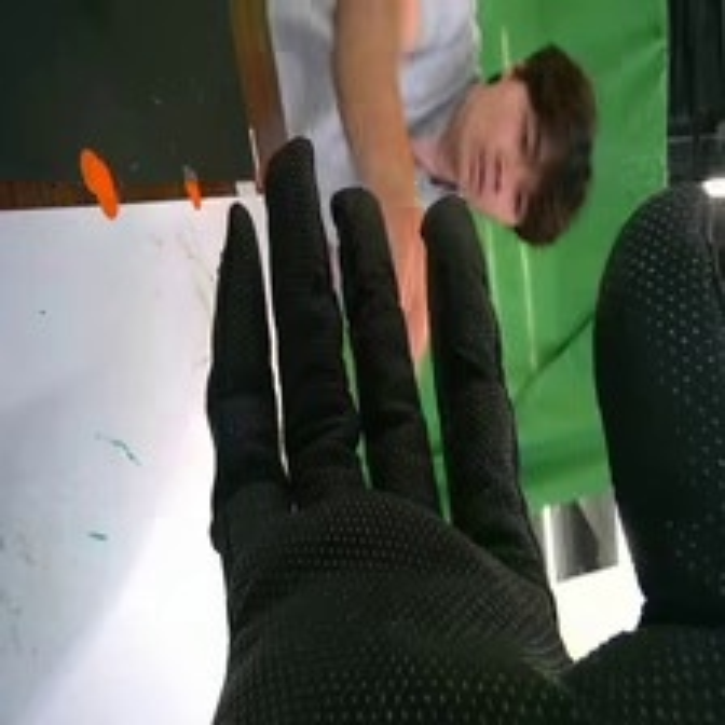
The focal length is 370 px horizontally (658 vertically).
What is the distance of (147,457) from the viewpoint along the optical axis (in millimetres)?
207

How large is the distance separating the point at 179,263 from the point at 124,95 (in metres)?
0.065

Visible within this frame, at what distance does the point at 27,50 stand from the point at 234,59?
0.774 feet

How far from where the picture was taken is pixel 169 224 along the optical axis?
0.249 metres

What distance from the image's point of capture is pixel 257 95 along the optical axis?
0.426 m

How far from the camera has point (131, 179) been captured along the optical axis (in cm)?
21.9

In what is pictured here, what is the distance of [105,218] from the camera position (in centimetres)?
19.7

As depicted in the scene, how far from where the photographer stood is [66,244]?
17.3 cm

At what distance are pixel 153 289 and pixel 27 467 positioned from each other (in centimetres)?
9.4

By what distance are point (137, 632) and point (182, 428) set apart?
75mm

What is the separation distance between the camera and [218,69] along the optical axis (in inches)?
13.44

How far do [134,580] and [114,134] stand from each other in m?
0.142

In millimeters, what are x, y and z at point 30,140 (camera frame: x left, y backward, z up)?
(150, -162, 55)

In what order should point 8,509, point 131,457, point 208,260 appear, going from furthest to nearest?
point 208,260 → point 131,457 → point 8,509

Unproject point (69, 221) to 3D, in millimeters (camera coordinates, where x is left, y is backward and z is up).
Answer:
(144, -176, 38)

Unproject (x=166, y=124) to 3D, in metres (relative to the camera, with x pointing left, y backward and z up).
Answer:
(0.141, -0.257, 0.094)

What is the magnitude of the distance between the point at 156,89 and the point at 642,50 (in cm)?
153.3

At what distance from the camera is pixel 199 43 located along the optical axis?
1.026 ft

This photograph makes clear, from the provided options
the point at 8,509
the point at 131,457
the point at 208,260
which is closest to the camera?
the point at 8,509

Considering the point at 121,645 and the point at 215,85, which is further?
the point at 215,85

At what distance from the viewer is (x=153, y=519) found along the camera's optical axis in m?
0.207

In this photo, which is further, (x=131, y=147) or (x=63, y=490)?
(x=131, y=147)

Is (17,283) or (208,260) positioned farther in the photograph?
(208,260)
